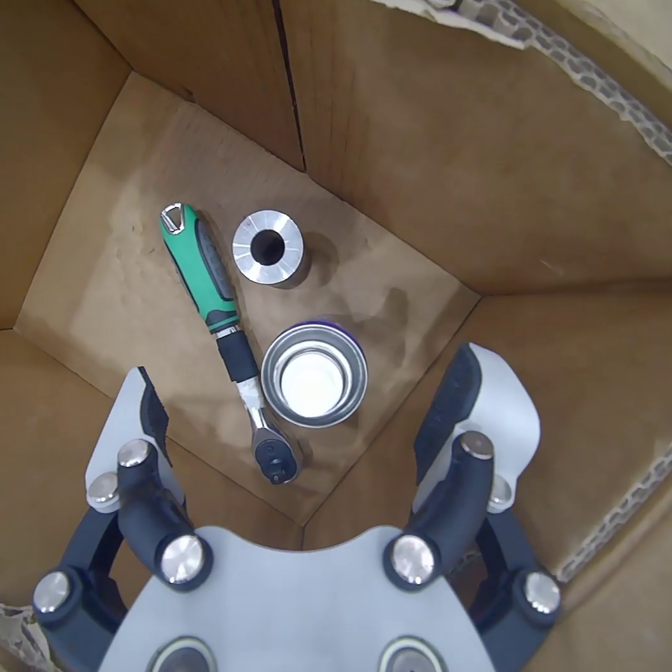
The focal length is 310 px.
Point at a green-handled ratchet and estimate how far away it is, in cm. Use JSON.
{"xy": [203, 268], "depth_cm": 19.5}
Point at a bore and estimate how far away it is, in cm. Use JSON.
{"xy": [267, 251], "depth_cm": 17.1}
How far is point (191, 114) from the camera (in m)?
0.20
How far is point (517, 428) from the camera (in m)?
0.08
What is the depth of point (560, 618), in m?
0.07
